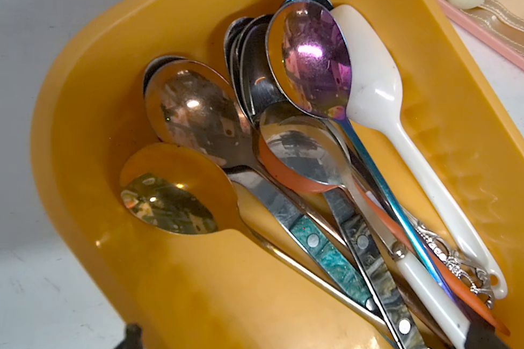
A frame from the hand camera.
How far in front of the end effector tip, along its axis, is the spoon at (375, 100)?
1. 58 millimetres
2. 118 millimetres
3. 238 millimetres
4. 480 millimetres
2
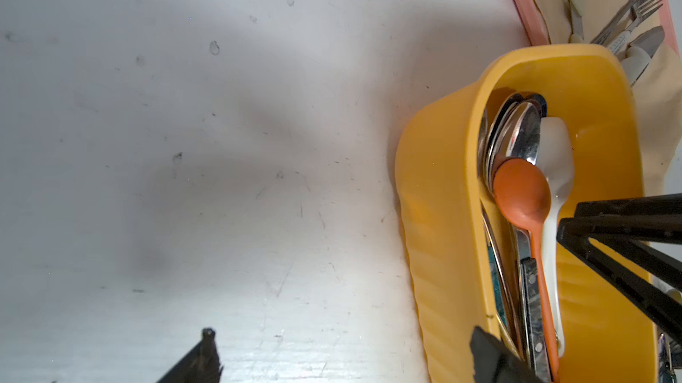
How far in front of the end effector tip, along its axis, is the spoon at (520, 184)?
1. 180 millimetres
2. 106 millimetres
2
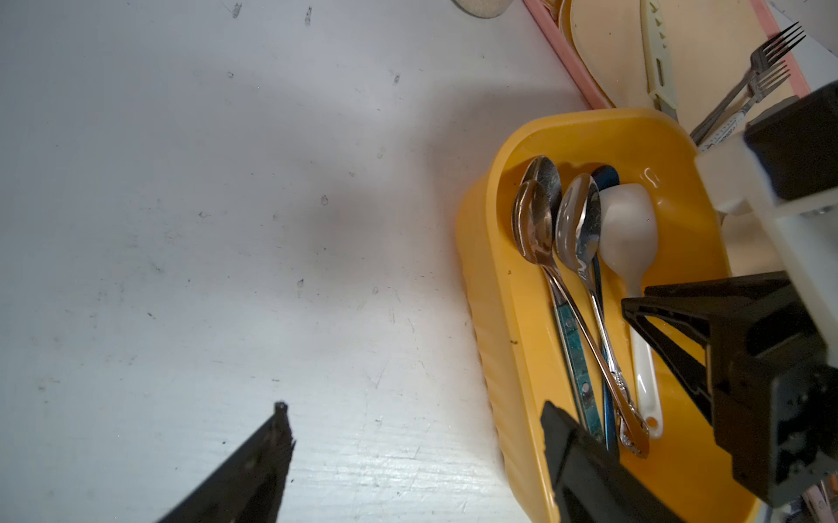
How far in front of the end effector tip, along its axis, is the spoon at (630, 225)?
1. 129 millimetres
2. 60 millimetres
1
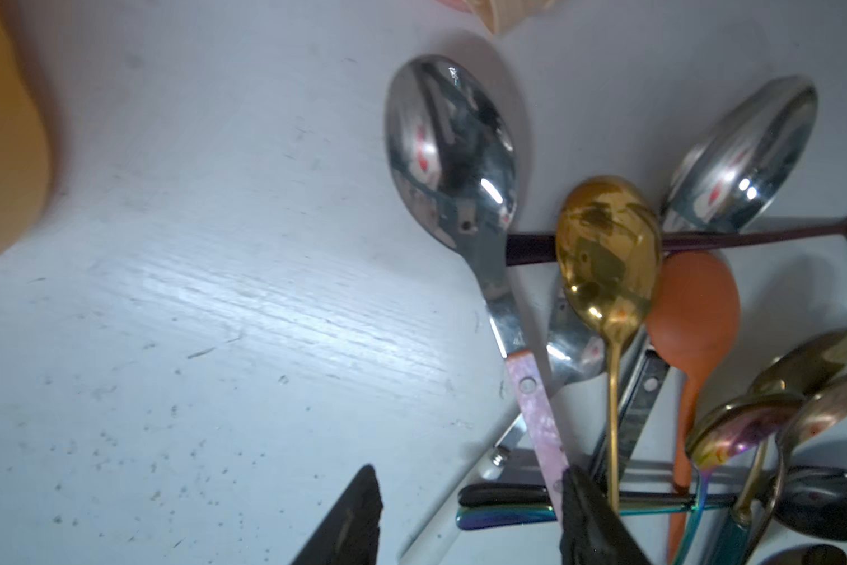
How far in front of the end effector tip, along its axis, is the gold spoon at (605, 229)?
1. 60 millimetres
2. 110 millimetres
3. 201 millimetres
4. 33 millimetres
1
